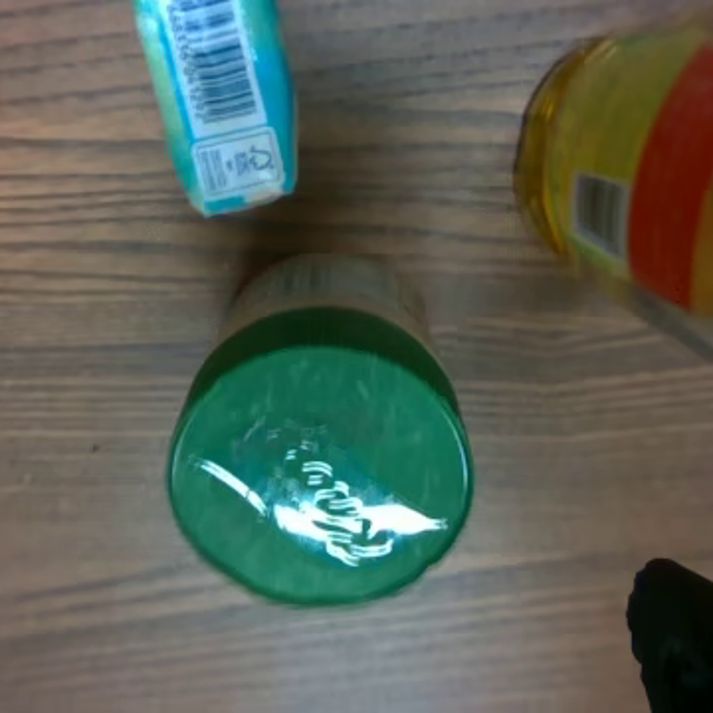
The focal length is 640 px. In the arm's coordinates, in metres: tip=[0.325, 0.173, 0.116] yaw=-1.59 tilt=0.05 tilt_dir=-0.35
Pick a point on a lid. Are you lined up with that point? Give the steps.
Lid: pixel (319, 464)
Going straight down, the gripper lands at: (322, 458)
Gap right in the picture ≈ -0.001 m
Gap up in the picture ≈ -0.002 m
Picture right, in the arm's axes = (cos(yaw), sin(yaw)) = (cos(-1.59), sin(-1.59)) = (-0.019, -1.000)
Picture up, in the arm's axes = (-sin(yaw), cos(yaw)) = (1.000, -0.019)
Move = gap right × picture right + gap up × picture up = -0.001 × (-0.019, -1.000) + (-0.002) × (1.000, -0.019) = (-0.002, 0.001) m
Goal = tip + move = (0.325, 0.173) + (-0.002, 0.001) = (0.323, 0.174) m
Length of the move = √((-0.002)² + 0.001²) = 0.002 m
Lined up (within 0.02 m)? 0.002 < 0.02, so yes
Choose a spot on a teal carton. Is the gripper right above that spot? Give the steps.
Teal carton: pixel (208, 38)
Going straight down, the gripper lands at: (322, 458)
Gap right in the picture ≈ -0.025 m
Gap up in the picture ≈ 0.079 m
Picture right, in the arm's axes = (cos(yaw), sin(yaw)) = (cos(-1.59), sin(-1.59)) = (-0.019, -1.000)
Picture up, in the arm's axes = (-sin(yaw), cos(yaw)) = (1.000, -0.019)
Move = gap right × picture right + gap up × picture up = -0.025 × (-0.019, -1.000) + 0.079 × (1.000, -0.019) = (0.079, 0.023) m
Goal = tip + move = (0.325, 0.173) + (0.079, 0.023) = (0.404, 0.196) m
Length of the move = √(0.079² + 0.023²) = 0.082 m
Lined up (within 0.02 m)? 0.082 ≥ 0.02, so no
